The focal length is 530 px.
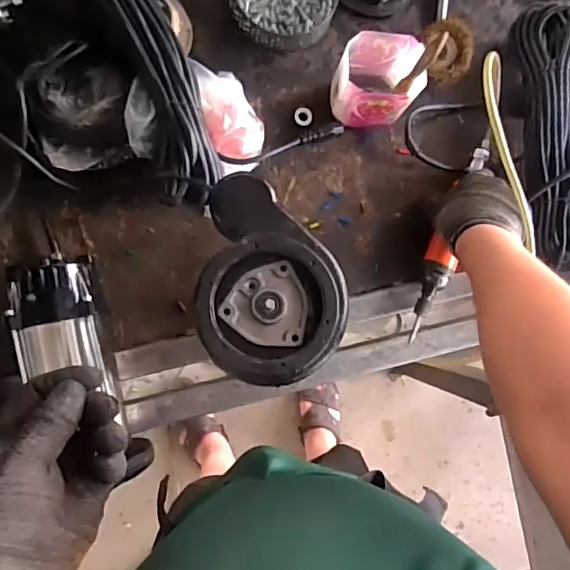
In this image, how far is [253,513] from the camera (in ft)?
1.23

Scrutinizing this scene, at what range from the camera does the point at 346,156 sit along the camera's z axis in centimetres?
67.8

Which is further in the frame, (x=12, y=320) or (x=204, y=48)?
(x=204, y=48)

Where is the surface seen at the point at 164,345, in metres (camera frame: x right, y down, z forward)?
(-0.142, 0.073, 0.635)

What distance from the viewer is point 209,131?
58.8 cm

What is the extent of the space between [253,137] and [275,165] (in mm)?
57

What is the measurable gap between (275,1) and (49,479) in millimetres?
601

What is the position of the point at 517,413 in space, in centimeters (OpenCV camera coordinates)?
(16.6, 9.2, 36.4)

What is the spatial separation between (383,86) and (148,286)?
0.39 meters

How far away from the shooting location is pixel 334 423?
139.9 centimetres

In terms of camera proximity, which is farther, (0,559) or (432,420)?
(432,420)

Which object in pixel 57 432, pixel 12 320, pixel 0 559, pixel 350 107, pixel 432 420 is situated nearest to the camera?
pixel 0 559

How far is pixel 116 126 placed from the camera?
0.60m

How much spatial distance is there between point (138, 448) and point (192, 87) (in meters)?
0.39

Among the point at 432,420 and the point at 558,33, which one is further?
the point at 432,420

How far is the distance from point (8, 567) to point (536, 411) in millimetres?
337

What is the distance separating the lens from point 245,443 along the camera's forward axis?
1447 mm

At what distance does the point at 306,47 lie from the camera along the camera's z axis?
674 millimetres

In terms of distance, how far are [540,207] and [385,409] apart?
925mm

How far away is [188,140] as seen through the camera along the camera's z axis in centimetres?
55.9

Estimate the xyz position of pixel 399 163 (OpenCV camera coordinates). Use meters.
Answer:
(0.151, -0.157, 0.682)

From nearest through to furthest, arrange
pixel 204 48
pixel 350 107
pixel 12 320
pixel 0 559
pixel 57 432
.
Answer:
pixel 0 559 < pixel 57 432 < pixel 12 320 < pixel 350 107 < pixel 204 48

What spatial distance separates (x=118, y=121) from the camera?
59.8cm
